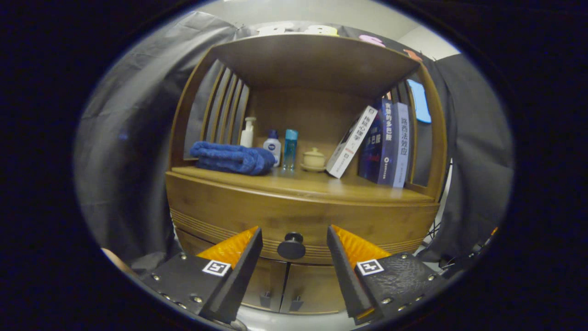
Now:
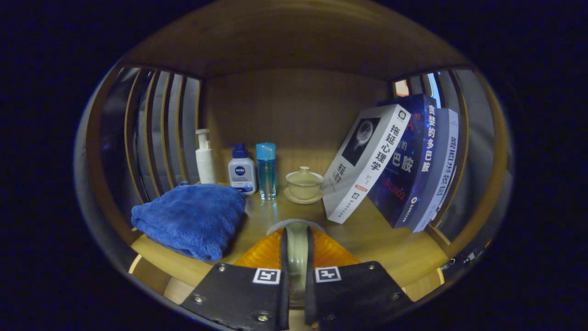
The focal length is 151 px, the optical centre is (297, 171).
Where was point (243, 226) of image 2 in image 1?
[271, 172]
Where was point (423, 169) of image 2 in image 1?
[387, 138]
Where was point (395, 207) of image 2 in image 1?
[375, 169]
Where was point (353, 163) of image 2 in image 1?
[345, 142]
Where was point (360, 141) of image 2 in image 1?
[350, 131]
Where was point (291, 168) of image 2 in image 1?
[306, 151]
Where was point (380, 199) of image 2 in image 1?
[367, 171]
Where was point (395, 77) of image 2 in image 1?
[377, 95]
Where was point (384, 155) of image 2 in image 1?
[361, 132]
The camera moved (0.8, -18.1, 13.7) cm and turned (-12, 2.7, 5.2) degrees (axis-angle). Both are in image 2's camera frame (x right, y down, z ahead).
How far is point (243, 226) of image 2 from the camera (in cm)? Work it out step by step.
Match in image 1: (271, 172)
Lens distortion: too large to triangulate
Depth by eye: about 23.5 cm
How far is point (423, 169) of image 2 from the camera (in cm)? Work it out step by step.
Match in image 1: (387, 138)
Lens distortion: too large to triangulate
Depth by eye: about 17.2 cm
